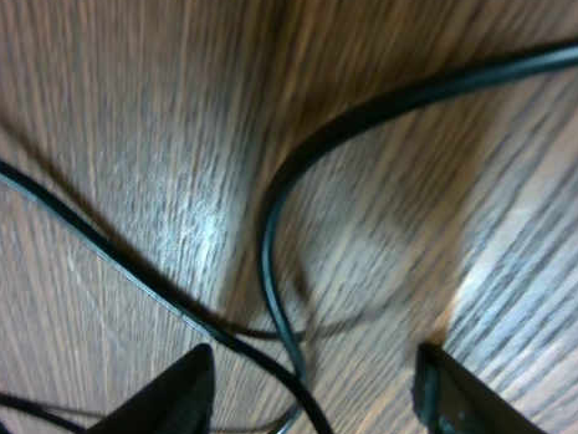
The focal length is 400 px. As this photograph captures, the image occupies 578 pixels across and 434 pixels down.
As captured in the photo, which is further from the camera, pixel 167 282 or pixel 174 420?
pixel 167 282

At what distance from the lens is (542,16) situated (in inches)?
1.96

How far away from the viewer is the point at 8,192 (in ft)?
0.295

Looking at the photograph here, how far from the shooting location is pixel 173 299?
0.328 feet

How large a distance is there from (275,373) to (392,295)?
4.2 cm

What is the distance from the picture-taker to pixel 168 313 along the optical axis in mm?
104

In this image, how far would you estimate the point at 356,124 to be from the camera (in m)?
0.063

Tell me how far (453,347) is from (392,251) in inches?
1.24

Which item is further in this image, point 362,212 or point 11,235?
point 11,235

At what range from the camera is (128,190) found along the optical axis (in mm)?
83

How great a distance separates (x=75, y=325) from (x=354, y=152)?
9.4 centimetres

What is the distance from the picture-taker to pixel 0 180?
0.087m

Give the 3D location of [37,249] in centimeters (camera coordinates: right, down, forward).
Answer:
(-5.9, 0.8, 9.9)

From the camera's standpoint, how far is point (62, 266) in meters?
0.101

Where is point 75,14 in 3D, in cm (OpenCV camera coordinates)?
(-3.3, -3.1, 6.4)

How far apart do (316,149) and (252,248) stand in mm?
27

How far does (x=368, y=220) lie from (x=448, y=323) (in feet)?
0.106

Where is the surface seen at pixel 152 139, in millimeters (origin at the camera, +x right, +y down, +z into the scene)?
(-24, -14, 74)

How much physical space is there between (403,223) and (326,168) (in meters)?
0.018

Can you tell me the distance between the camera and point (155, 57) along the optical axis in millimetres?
65

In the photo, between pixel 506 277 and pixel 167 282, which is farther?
pixel 167 282
